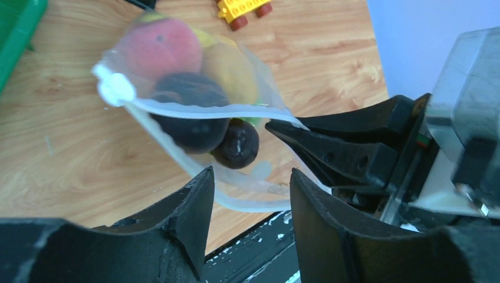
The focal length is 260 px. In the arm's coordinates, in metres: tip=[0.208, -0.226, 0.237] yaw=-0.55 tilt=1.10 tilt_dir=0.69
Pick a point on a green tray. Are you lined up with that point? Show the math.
Green tray: pixel (16, 35)
Spot straight below the gripper: (159, 172)
Offset right in the image ≈ -0.142 m
Offset up in the image ≈ 0.115 m
Image right, in the arm's axes = (cos(yaw), sin(yaw)) = (cos(-0.55), sin(-0.55)) = (0.853, -0.523)
Image up, in the arm's axes = (-sin(yaw), cos(yaw)) = (0.523, 0.853)
Move = offset right × image right + offset up × image up = -0.142 × (0.853, -0.523) + 0.115 × (0.523, 0.853) = (-0.061, 0.172) m
New position = tip + move = (0.208, -0.226) + (-0.061, 0.172) = (0.147, -0.054) m
Length of the move = √((-0.061)² + 0.172²) = 0.182 m
Lined up (within 0.02 m)? 0.182 ≥ 0.02, so no
